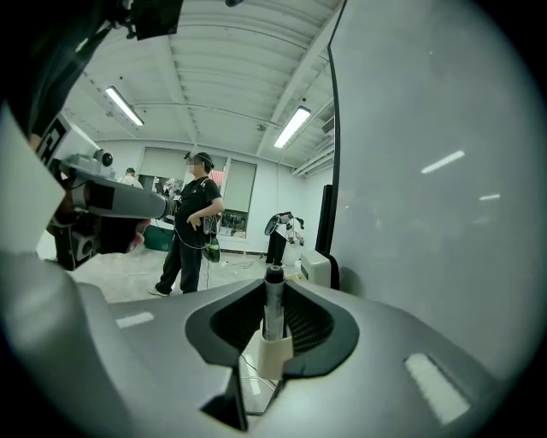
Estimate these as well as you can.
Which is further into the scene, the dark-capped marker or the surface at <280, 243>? The more distant is the surface at <280, 243>.
